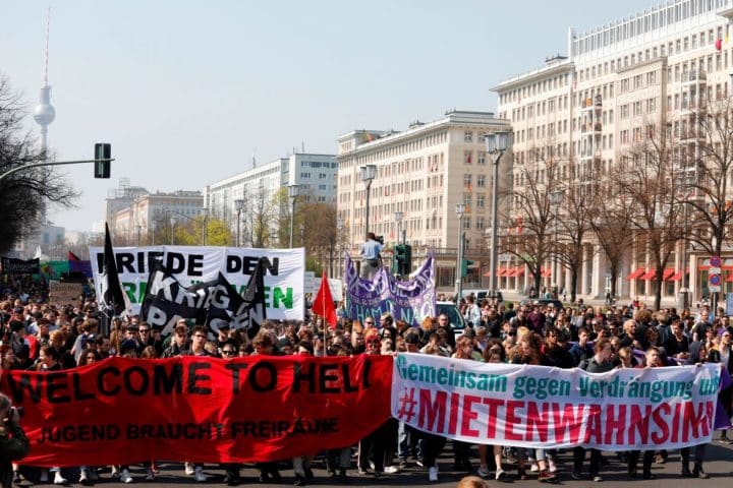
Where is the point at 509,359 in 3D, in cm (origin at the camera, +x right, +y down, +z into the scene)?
(175, 141, 1588)

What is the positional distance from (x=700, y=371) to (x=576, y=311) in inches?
885

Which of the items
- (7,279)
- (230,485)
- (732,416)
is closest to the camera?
(230,485)

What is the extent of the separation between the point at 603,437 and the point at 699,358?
4.22 m

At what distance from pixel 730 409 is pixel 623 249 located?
2183 inches

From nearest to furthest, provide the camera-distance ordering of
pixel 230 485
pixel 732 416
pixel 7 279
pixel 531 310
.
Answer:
pixel 230 485 < pixel 732 416 < pixel 531 310 < pixel 7 279

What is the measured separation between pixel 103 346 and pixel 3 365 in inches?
65.9

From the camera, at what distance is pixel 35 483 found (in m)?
14.3

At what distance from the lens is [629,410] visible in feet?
51.3

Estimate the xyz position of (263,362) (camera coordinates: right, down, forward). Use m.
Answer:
(-1.16, 1.33, 14.65)

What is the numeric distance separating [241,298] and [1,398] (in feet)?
38.2

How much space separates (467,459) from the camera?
52.3ft

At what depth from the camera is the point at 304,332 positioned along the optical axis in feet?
58.5

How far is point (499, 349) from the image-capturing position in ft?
51.5

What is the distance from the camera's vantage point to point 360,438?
15.1 metres

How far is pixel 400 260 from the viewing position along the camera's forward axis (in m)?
35.8

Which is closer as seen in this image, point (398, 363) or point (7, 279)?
point (398, 363)

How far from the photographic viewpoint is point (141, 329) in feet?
58.5

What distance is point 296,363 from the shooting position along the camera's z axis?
14.8 m

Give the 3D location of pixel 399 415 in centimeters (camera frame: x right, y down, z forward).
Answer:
(39, 202, 1530)

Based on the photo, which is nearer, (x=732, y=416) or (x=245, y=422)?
(x=245, y=422)

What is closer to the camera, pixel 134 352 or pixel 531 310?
pixel 134 352

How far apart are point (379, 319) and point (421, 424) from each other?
37.5 ft
